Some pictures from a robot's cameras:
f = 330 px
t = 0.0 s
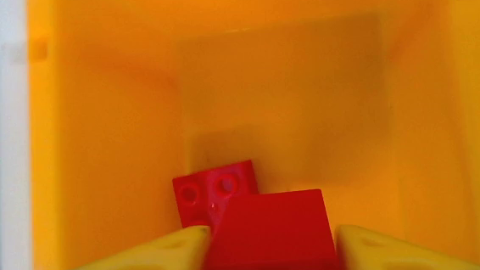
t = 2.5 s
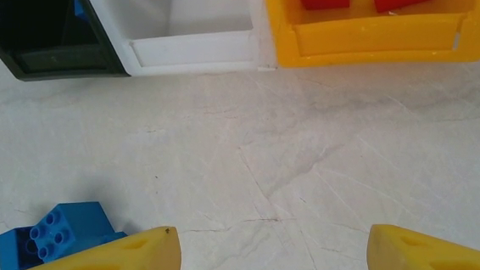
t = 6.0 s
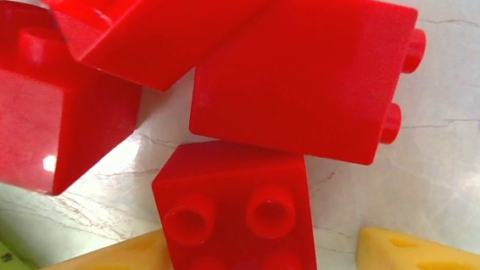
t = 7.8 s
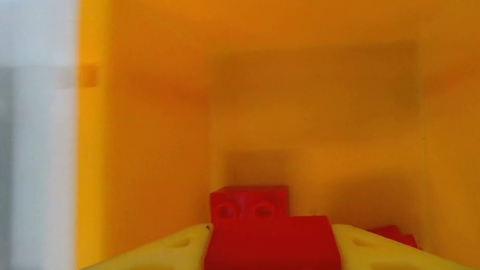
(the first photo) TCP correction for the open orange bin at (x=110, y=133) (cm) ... 5.9 to the left, 1.3 up
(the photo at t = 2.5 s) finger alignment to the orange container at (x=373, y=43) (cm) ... 6.0 to the right, 2.6 up
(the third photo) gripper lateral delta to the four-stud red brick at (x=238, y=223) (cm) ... 0.7 to the left
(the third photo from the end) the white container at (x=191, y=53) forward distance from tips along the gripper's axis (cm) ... 15.8
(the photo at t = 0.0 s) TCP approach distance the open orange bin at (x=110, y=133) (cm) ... 3.8
